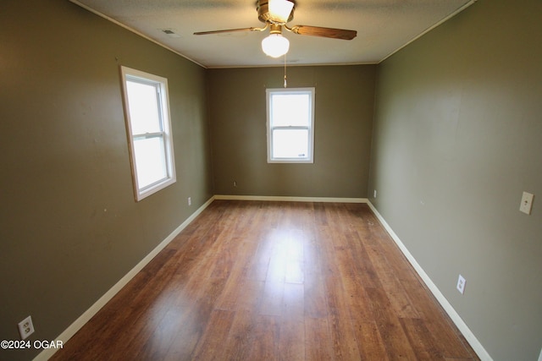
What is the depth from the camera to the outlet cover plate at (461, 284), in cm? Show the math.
Edge pixels: (462, 276), (459, 292)
True size across the view ≈ 12.8 cm
Apparent size = √((462 − 459)² + (292 − 276)²) = 16 px
Focal length ≈ 270 px
Depth = focal length × true size ÷ apparent size = 270 × 12.8 ÷ 16 = 216.0 cm
